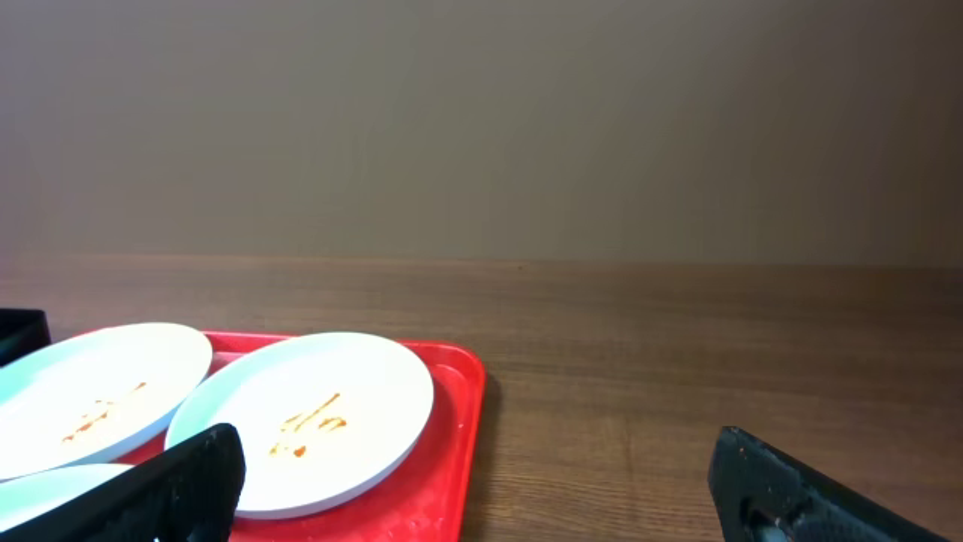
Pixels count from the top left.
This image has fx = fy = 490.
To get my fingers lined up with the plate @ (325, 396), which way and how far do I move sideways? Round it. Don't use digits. left by five inches
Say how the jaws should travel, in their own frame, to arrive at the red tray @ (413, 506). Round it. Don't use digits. left by two inches, then down by seven inches, then forward by five inches
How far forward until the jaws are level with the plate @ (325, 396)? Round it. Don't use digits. nine inches
